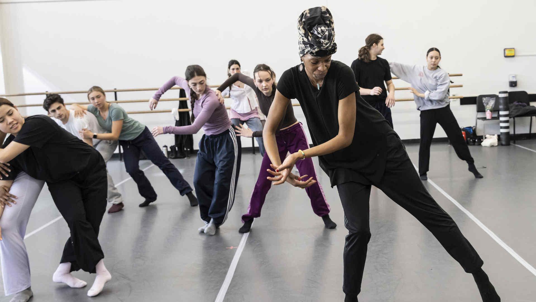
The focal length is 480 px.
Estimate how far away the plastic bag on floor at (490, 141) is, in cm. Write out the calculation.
Endpoints: (480, 143), (498, 143)
Actual size: about 29.2 cm
Size in the image = 498 - 480 = 18 px
Depth = focal length * actual size / size in the image = 480 * 29.2 / 18 = 778.7 cm
